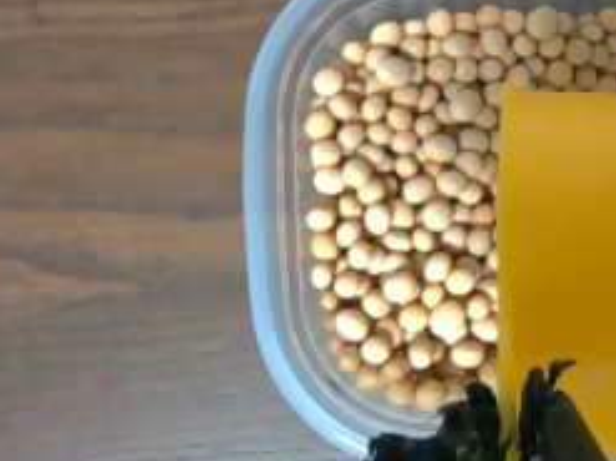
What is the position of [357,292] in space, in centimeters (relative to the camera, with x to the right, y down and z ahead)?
(1.2, 1.4, 18.6)

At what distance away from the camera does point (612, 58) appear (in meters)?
0.19

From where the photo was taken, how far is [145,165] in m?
0.26

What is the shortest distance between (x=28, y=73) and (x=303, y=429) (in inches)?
5.38

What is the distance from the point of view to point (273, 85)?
0.18 meters

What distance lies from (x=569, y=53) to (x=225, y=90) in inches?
4.33

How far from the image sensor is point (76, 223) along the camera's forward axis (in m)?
0.26

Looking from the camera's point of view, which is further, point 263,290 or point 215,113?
point 215,113

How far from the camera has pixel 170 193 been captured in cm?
25.7

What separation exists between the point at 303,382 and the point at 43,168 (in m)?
0.13

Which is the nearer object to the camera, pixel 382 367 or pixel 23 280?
pixel 382 367

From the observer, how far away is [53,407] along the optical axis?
262mm

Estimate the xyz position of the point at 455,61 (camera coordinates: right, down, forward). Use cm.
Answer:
(3.5, -4.1, 19.0)

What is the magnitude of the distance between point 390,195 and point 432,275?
0.02m

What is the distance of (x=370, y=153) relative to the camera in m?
0.19

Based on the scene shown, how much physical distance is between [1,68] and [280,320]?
5.74 inches

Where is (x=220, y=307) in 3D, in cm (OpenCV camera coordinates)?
(-2.4, 2.3, 25.3)

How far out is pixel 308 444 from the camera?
0.25 meters

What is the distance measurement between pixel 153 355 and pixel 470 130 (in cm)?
12.2

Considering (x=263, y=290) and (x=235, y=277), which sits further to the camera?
(x=235, y=277)

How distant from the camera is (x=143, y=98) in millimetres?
260
